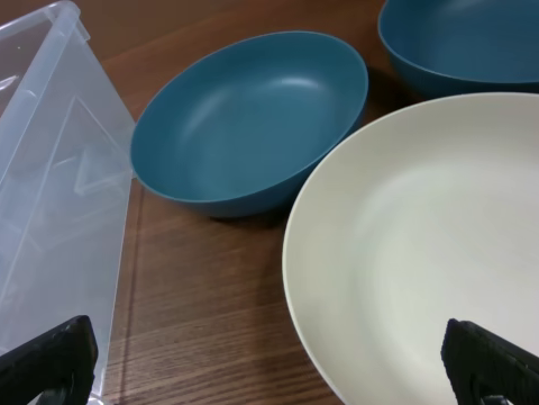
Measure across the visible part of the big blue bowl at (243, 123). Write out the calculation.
True size ≈ 19.2 cm
Opposite edges: (175, 201), (324, 34)
Size in pixels = sqrt((324 - 175)^2 + (201 - 34)^2) = 224 px
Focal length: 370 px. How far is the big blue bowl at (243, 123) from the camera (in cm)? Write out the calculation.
Distance from the camera = focal length * true size / size in pixels = 370 * 19.2 / 224 = 31.7 cm
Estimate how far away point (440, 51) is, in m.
0.33
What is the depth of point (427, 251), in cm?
22.1
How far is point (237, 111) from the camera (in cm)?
35.9
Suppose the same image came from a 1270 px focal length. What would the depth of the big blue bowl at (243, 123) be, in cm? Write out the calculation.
Distance from the camera = focal length * true size / size in pixels = 1270 * 19.2 / 224 = 108.9 cm
